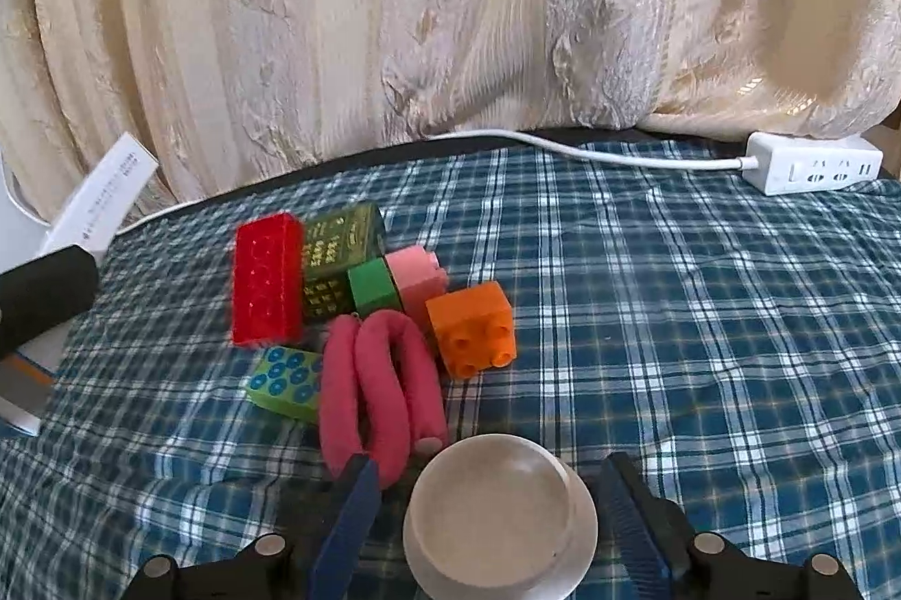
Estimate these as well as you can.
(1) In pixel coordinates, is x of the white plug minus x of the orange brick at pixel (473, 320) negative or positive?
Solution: positive
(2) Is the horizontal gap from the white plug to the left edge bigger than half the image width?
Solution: yes
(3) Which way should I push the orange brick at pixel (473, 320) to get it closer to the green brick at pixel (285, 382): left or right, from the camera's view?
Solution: left
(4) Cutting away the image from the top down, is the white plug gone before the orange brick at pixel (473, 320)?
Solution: yes
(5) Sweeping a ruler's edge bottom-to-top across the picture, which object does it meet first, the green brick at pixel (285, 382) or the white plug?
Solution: the green brick
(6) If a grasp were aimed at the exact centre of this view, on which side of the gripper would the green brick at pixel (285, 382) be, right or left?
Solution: left
